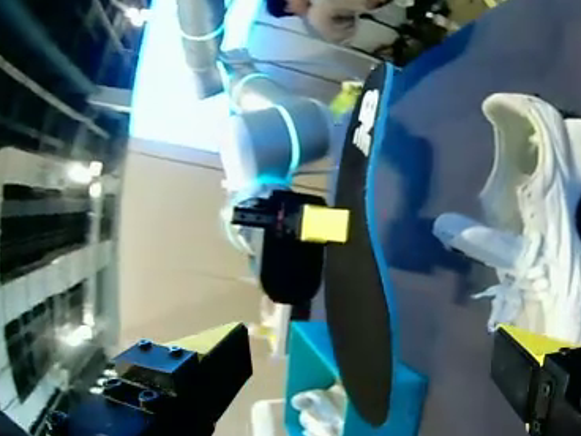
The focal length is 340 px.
When the shoe located at (542, 228) and point (365, 19) are compared by distance to the camera, the closer is the shoe located at (542, 228).
Point (474, 392) and the insole located at (349, 275) differ in depth, and the closer of them is the insole located at (349, 275).
Straight-line distance, the shoe located at (542, 228) to the insole located at (349, 275): one hundred sixty-nine millimetres.
In the real scene, point (474, 392) and point (376, 24) are separated by two thousand two millimetres, point to point.
Point (176, 130) lies at roughly two thousand twelve millimetres from the camera.
Between point (578, 223) and point (376, 24), the one more in the foreground is point (578, 223).
Judging by eye, point (436, 310) is four hundred seventy-eight millimetres from the camera.
